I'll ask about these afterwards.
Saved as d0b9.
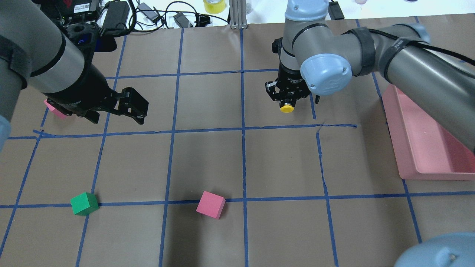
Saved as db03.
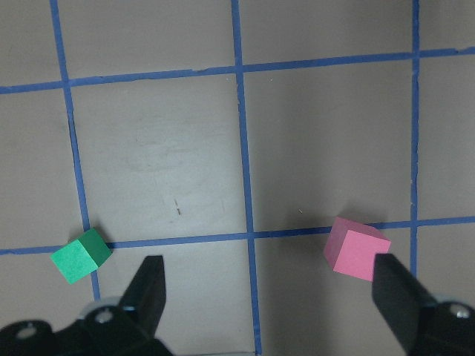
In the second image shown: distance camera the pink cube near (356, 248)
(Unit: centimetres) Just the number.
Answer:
44.6
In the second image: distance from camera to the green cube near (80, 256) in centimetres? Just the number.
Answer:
46.0
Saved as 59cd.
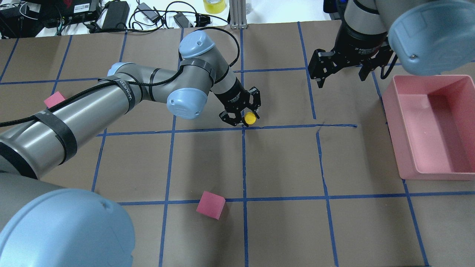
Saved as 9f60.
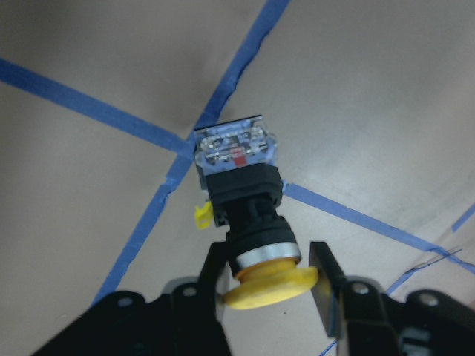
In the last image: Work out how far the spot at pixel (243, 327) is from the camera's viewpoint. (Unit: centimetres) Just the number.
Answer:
29.6
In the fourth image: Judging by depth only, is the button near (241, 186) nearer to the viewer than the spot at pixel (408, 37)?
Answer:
Yep.
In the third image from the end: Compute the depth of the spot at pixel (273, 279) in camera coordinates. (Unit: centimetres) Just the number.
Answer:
51.9
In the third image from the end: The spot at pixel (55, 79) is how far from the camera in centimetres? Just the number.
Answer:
47.2
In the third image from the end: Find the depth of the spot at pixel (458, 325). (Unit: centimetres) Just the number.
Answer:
9.2
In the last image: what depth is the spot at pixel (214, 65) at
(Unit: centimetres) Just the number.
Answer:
17.0
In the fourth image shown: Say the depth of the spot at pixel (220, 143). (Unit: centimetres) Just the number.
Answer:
15.5
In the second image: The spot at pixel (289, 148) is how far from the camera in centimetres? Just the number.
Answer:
48.7
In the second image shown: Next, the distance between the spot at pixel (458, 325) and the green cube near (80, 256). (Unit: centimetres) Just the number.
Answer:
46.3
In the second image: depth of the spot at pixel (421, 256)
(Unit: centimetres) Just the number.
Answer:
51.3
